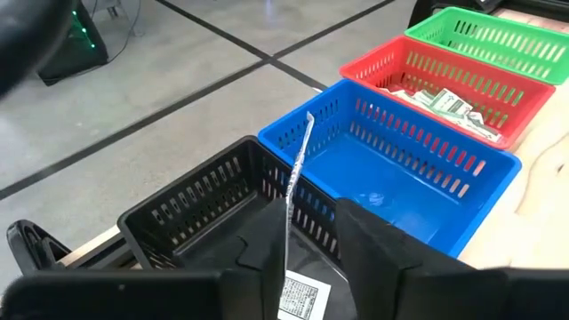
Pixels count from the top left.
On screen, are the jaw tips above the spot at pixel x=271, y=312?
Yes.

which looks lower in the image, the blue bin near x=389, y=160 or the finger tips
The finger tips.

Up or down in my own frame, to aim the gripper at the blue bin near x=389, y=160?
Down.

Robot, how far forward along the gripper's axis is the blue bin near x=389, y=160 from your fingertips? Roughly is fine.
16 cm.

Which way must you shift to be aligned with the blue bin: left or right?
Right.

